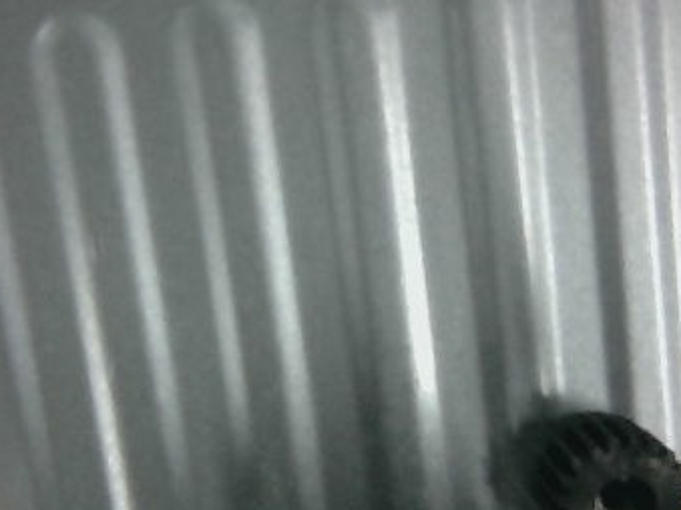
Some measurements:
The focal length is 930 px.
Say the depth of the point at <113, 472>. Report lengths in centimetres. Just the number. 14.4
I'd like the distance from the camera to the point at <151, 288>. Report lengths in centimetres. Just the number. 14.1
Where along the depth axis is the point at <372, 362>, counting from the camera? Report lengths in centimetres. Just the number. 14.5
